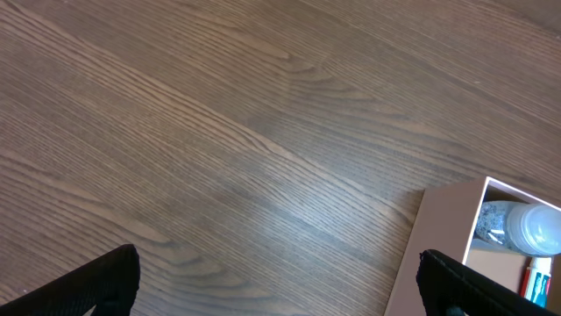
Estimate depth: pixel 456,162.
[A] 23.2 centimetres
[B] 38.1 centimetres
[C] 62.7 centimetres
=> [B] 38.1 centimetres
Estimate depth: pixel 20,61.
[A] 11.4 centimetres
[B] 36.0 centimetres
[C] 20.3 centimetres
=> [B] 36.0 centimetres
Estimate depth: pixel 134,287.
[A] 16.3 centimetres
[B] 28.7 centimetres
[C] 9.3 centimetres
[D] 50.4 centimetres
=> [C] 9.3 centimetres
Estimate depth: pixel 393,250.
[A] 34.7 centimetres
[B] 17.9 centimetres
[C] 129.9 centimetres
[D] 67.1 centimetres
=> [A] 34.7 centimetres
